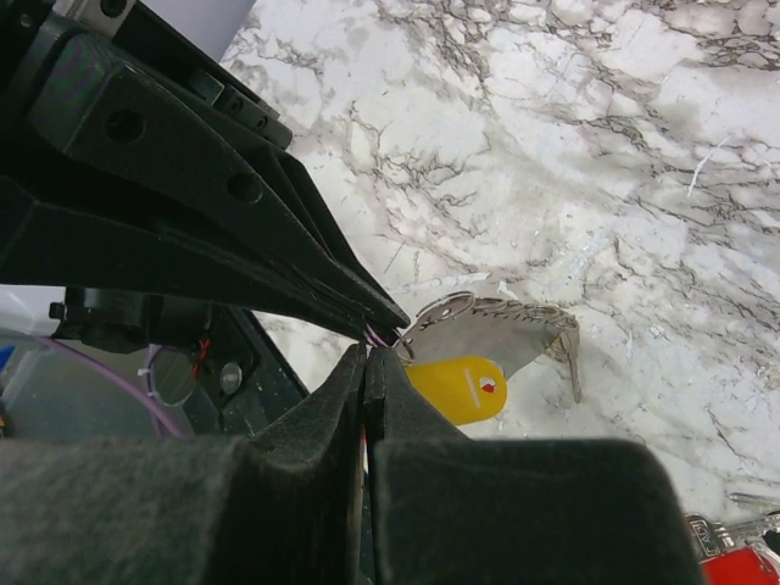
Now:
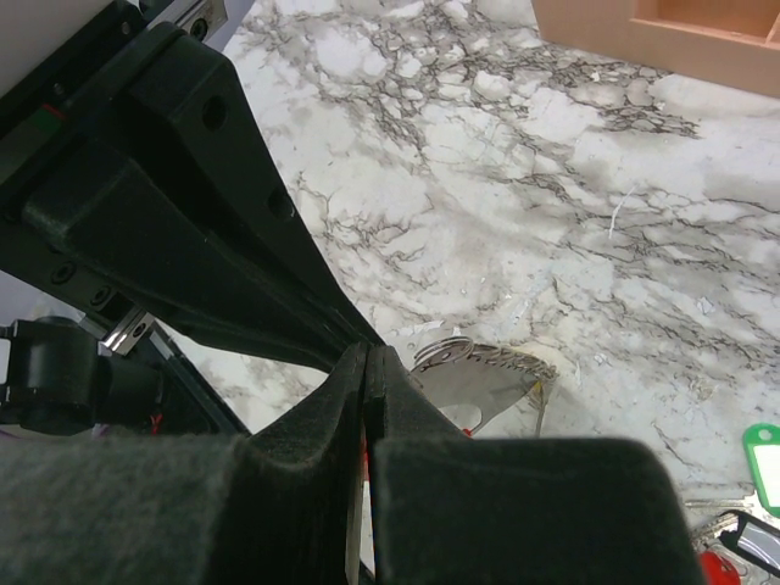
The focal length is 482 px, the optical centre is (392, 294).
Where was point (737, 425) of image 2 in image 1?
out of view
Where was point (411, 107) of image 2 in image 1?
[476, 31]
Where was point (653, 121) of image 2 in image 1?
[767, 55]
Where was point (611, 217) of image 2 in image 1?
[693, 172]
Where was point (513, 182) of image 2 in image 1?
[583, 124]
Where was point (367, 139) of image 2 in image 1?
[426, 67]
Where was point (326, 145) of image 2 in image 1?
[381, 72]
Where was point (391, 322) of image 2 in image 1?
[435, 270]
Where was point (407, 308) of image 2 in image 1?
[453, 257]
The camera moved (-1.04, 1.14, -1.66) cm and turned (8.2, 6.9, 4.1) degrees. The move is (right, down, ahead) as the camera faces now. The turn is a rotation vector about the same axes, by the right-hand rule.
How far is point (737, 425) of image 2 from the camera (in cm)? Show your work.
In image 1: out of view, so can't triangulate
Depth by eye: about 26.6 cm
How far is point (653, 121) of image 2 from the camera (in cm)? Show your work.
In image 1: (767, 55)
Lens distortion: small
With the camera's turn undone = (767, 55) rotated by (-8.2, -6.9, -4.1) degrees = (651, 130)
Shift in y = 130 - 121 = 9 px, too small to triangulate
Depth by eye: about 33.4 cm
